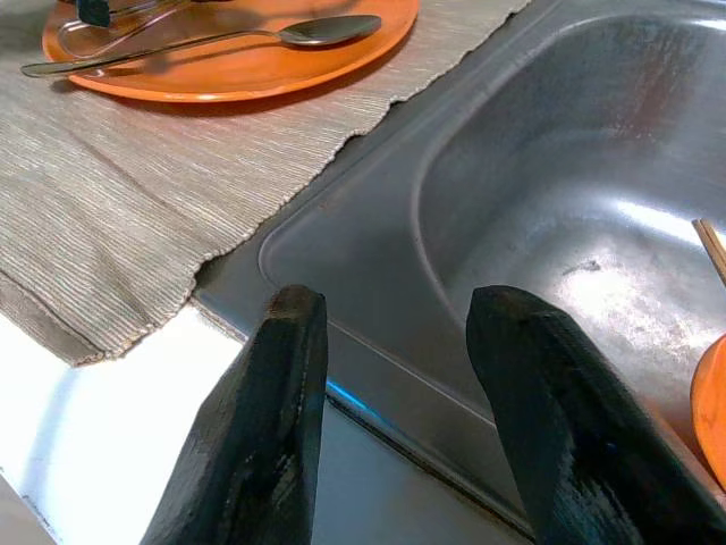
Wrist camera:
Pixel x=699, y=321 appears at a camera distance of 0.356 m.
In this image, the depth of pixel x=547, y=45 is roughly 0.298 m.
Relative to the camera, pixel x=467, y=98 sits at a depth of 0.245 m.
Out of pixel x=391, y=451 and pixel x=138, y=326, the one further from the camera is pixel x=138, y=326.
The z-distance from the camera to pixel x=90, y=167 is 0.195 m.
